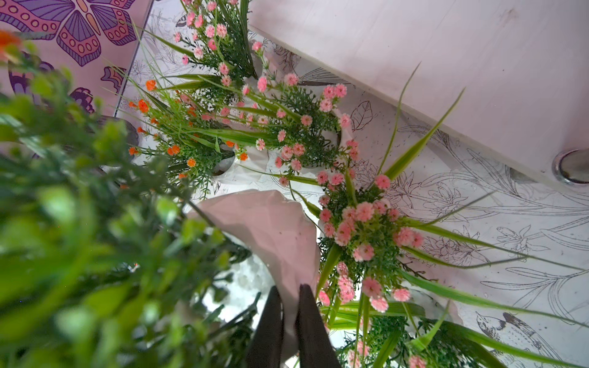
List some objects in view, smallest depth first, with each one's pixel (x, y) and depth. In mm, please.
pink flower plant: [364, 211]; 110 mm
pink flower plant: [380, 304]; 129 mm
pink flower plant: [383, 182]; 138 mm
pink flower plant: [400, 294]; 139 mm
pink flower plant: [337, 178]; 157 mm
pink flower plant: [325, 214]; 157 mm
pink flower plant: [329, 230]; 158 mm
pink flower plant: [291, 79]; 170 mm
pink flower plant: [286, 153]; 178 mm
pink flower plant: [306, 120]; 189 mm

